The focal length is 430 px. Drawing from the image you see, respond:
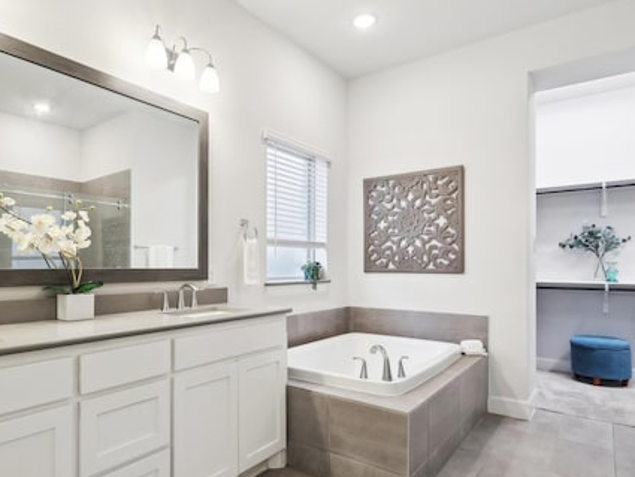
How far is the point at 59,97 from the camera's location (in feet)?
6.27

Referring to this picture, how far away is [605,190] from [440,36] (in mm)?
2527

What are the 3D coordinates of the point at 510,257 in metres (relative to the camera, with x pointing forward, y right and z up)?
(3.48, 1.44, -0.16)

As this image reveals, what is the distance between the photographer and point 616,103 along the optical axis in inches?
190

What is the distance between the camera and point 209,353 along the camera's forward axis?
192 cm

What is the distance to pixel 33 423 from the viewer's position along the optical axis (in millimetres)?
1246

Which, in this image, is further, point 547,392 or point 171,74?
point 547,392

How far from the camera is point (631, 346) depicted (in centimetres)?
457

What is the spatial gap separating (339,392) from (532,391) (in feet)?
6.33

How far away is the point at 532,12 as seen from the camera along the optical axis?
11.1 ft

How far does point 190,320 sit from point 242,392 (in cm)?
52

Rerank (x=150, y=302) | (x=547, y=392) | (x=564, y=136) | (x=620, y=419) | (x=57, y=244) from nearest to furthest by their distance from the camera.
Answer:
(x=57, y=244)
(x=150, y=302)
(x=620, y=419)
(x=547, y=392)
(x=564, y=136)

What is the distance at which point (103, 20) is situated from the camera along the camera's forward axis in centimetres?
213

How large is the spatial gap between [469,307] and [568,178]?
229 cm

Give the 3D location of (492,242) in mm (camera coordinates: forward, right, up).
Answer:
(3554, 1335, -48)

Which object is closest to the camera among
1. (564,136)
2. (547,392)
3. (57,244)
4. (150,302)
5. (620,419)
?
(57,244)

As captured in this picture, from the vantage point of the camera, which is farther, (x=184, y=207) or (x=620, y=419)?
(x=620, y=419)

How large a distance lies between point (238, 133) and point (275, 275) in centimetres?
106

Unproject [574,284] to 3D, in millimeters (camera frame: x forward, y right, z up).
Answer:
(4598, 2514, -479)

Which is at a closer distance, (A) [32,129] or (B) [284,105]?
(A) [32,129]

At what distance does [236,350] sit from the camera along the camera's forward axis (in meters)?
2.08

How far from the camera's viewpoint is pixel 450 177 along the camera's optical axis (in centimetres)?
372

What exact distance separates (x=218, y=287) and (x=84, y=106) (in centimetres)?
125
